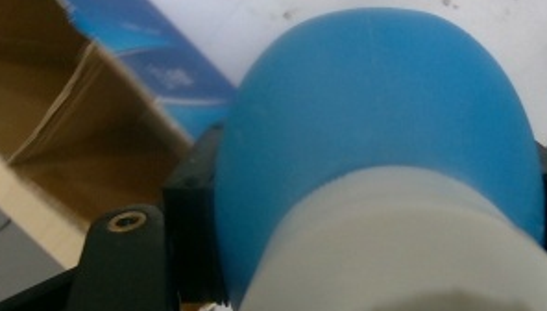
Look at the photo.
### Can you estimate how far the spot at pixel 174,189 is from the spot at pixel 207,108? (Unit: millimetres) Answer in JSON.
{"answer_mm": 203}

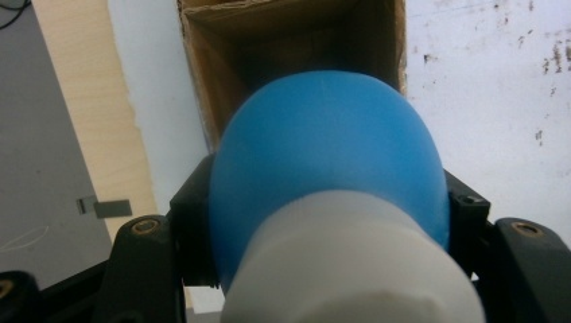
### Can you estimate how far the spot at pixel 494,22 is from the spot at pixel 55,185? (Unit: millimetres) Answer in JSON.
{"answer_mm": 1297}

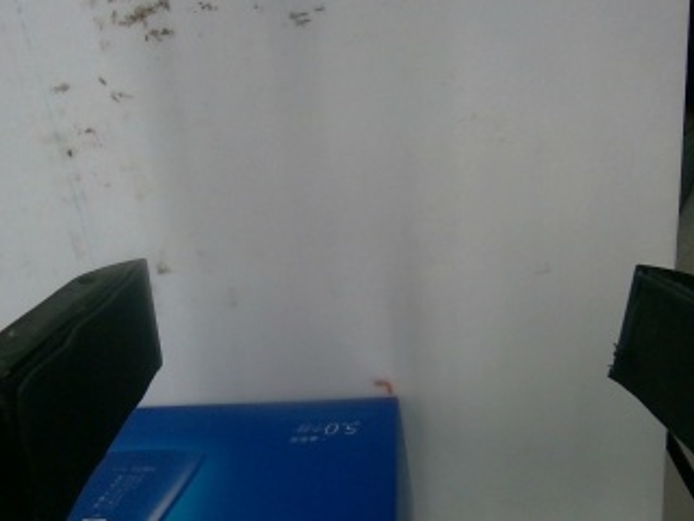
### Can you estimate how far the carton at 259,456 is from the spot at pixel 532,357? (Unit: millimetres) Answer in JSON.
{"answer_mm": 147}

